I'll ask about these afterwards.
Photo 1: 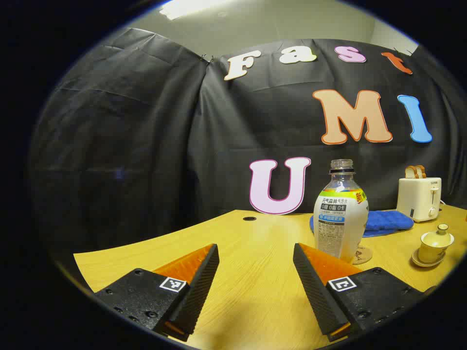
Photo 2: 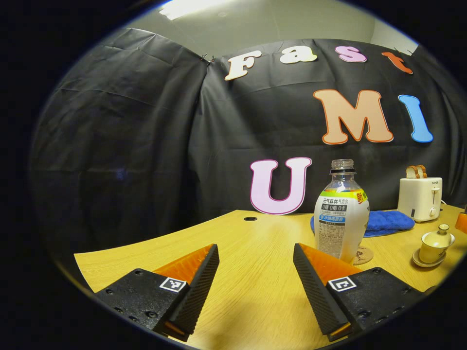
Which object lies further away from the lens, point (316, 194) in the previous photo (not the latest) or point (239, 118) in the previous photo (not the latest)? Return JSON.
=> {"value": "point (239, 118) in the previous photo (not the latest)"}
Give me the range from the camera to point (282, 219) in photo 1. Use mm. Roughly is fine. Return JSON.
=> {"value_mm": 600}
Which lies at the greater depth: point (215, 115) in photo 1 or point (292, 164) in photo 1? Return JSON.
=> {"value": "point (215, 115) in photo 1"}
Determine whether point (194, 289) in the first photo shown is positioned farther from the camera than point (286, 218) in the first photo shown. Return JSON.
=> {"value": false}
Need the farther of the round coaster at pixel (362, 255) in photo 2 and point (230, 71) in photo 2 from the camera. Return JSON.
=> {"value": "point (230, 71) in photo 2"}
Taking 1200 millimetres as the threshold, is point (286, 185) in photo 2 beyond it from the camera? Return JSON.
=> {"value": false}
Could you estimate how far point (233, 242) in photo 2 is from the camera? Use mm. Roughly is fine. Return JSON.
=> {"value_mm": 399}
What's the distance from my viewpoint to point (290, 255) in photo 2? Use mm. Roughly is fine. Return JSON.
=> {"value_mm": 290}
